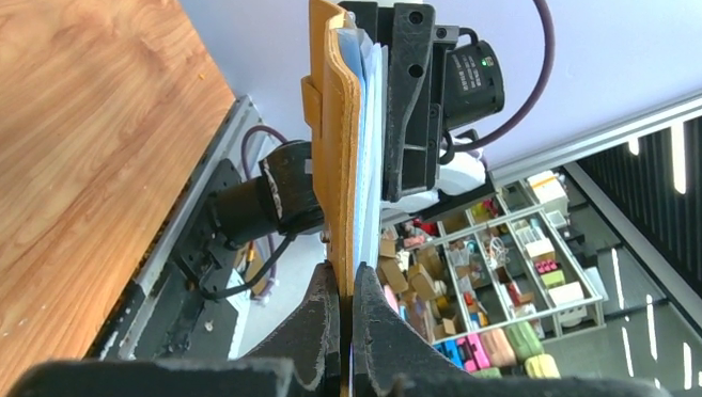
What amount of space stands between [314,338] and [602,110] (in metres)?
0.813

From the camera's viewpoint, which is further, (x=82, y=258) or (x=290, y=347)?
(x=82, y=258)

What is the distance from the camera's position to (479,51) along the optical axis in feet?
1.110

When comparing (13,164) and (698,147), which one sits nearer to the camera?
(13,164)

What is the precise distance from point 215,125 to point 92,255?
30.5 cm

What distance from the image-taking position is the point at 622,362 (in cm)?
401.4

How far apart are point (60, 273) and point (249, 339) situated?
0.224 metres

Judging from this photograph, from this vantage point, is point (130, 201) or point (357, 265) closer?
point (357, 265)

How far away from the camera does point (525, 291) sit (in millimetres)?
4473

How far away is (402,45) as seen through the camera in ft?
0.798

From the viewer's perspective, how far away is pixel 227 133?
620mm

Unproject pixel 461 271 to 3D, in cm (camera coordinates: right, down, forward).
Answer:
(116.6, 78.0, 487.5)

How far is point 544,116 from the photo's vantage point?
76.7cm

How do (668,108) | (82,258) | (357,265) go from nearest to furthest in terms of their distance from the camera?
(357,265) → (82,258) → (668,108)

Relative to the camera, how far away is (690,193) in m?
3.778

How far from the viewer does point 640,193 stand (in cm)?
440.3

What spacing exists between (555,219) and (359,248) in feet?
17.076

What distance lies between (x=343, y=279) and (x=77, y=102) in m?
0.344

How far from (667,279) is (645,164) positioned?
1.061 meters

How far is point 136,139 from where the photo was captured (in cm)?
42.4

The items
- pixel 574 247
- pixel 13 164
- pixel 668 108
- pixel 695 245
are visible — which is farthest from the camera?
pixel 574 247

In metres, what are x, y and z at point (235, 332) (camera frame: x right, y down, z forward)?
(-0.115, 0.134, 0.454)

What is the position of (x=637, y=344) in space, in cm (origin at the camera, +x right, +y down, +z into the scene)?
(257.6, 131.3, 405.2)
